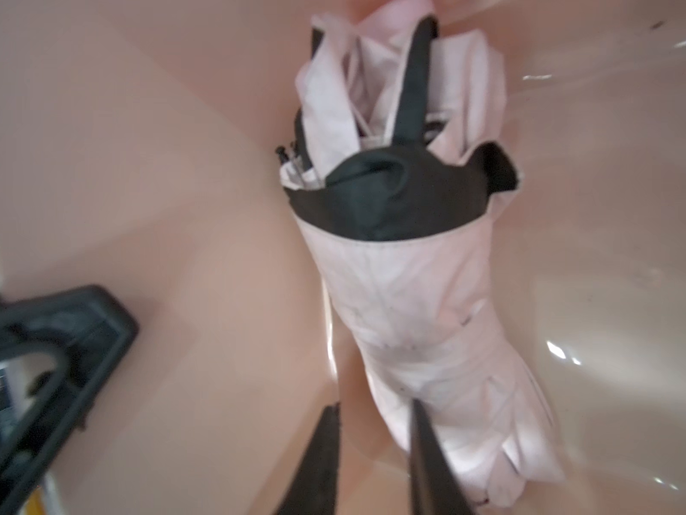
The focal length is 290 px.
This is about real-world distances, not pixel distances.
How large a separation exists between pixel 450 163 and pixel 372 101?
1.03 inches

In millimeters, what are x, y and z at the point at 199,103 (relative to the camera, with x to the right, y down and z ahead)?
(-42, -43, 88)

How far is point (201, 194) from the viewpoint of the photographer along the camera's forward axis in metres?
0.092

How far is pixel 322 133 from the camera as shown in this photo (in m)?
0.073

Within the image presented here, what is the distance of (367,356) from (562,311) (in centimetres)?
9.7

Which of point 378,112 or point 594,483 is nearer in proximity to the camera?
point 378,112

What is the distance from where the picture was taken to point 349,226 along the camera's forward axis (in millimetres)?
72

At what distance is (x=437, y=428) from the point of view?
9.3 cm

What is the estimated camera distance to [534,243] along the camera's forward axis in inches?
5.07

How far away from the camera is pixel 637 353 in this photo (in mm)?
114

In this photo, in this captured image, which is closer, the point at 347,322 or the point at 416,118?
the point at 416,118

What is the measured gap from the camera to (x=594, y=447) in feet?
0.422

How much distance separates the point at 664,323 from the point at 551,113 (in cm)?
9.1

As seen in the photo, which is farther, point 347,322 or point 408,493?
point 408,493

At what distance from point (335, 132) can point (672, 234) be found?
0.131 m

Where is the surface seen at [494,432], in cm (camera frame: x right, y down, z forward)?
(5.2, 5.6, 9.6)

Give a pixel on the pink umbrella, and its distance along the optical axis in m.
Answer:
[416, 312], 0.080 m

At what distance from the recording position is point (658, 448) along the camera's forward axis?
0.115 m
